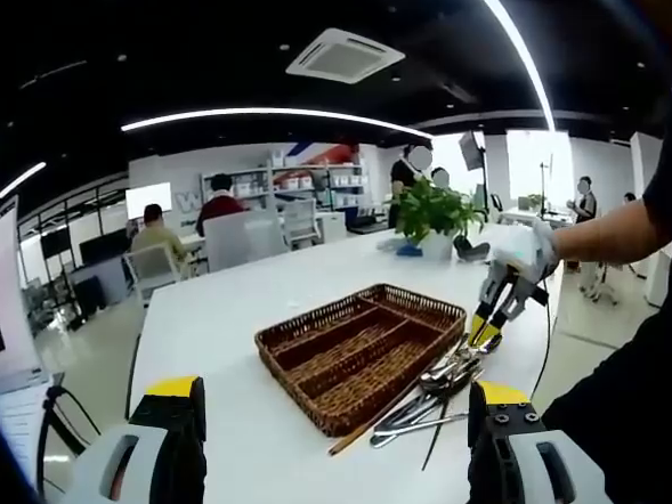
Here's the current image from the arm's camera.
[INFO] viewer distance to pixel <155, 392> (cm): 6.7
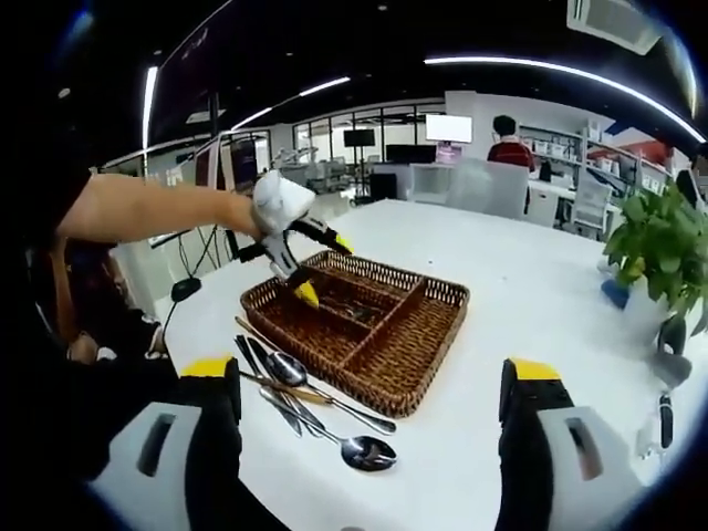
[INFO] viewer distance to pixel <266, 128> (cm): 514.8
